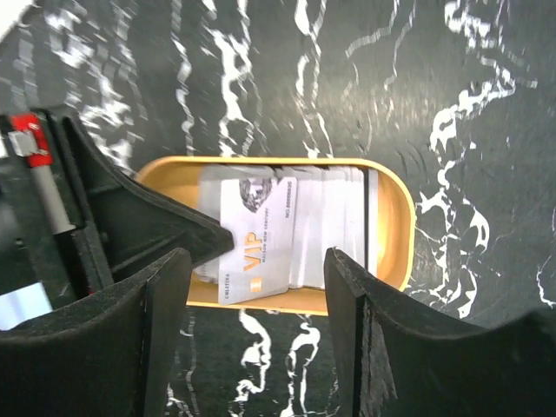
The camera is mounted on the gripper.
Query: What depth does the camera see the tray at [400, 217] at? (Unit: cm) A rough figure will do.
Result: 26 centimeters
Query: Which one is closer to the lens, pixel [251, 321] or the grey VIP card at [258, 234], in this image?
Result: The grey VIP card at [258, 234]
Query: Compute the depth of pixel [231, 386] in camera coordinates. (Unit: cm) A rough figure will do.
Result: 31 centimeters
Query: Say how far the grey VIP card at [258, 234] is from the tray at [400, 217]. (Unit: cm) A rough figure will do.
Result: 10 centimeters
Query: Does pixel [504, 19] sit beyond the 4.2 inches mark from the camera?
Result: Yes
